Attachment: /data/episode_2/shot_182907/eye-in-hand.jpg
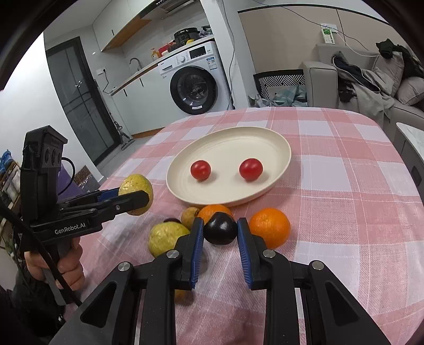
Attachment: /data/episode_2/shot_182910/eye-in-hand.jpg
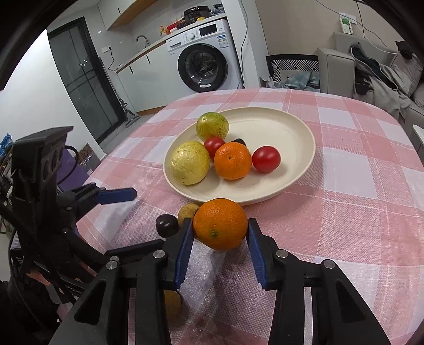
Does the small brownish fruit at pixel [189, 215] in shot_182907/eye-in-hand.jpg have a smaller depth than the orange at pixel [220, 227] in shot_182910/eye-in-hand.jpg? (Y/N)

N

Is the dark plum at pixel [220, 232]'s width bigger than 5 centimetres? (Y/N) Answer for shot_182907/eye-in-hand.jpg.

N

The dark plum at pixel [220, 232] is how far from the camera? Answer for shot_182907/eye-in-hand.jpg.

around 11.3 centimetres

